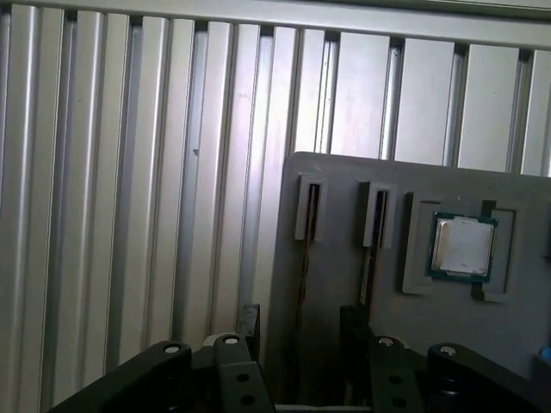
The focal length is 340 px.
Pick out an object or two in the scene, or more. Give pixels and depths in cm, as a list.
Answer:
- grey holder plate [344, 176]: 19.5 cm
- ram [303, 268]: 19.6 cm

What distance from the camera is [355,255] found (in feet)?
0.65

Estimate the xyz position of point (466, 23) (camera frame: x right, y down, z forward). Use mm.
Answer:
(112, -110, 199)

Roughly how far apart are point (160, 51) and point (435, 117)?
0.17m

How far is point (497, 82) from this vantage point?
0.20m

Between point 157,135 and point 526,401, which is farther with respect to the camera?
point 157,135

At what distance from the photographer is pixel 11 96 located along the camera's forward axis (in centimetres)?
20.0

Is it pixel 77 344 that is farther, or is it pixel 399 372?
pixel 77 344

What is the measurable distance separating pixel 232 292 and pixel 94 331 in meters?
0.09

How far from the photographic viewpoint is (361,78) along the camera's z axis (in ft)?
0.66

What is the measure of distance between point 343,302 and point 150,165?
0.14 metres

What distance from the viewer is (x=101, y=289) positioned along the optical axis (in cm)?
20.4

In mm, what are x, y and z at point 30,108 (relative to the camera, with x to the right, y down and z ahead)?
(-146, -60, 201)

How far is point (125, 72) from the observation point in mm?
200

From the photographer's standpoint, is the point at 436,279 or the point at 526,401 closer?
the point at 526,401

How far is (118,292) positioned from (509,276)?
0.745 ft

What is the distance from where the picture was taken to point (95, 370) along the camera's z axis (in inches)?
8.13

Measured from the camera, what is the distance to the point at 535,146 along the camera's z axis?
20.0cm
